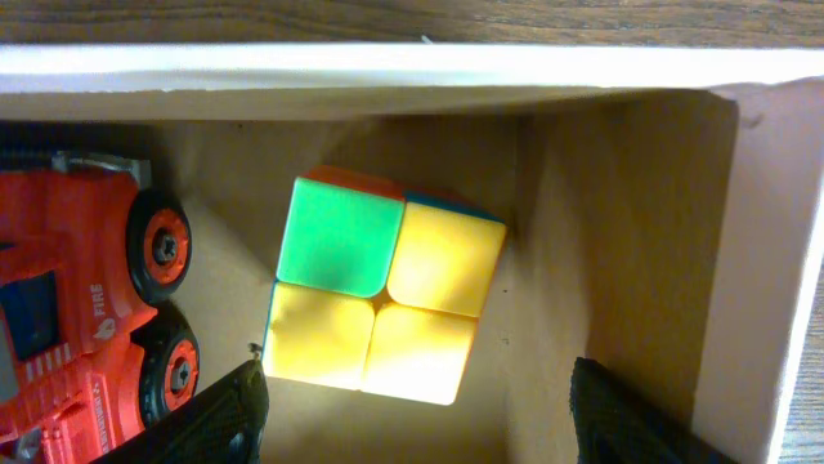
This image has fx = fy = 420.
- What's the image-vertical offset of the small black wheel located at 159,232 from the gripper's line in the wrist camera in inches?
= up 0.8
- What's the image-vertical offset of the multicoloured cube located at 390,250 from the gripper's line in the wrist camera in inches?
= up 1.0
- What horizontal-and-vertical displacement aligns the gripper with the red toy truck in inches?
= left 3.0, up 0.0
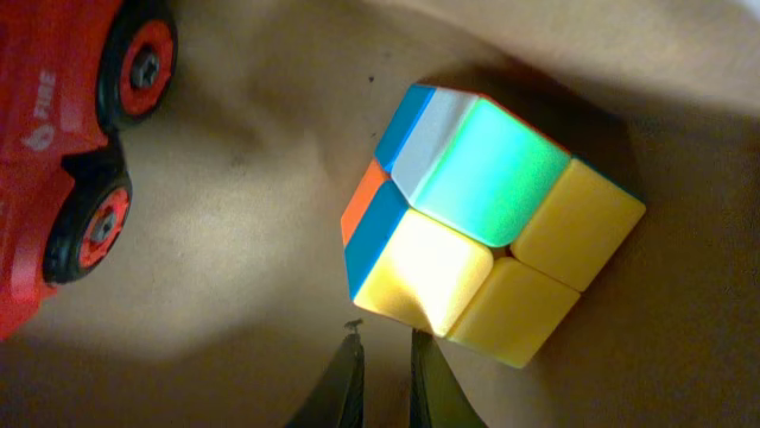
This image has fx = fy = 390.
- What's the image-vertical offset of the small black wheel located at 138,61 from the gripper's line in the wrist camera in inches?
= up 2.6
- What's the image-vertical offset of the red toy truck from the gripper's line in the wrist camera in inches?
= up 2.7
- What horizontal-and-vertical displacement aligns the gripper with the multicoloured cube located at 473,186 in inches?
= right 0.8, up 1.6
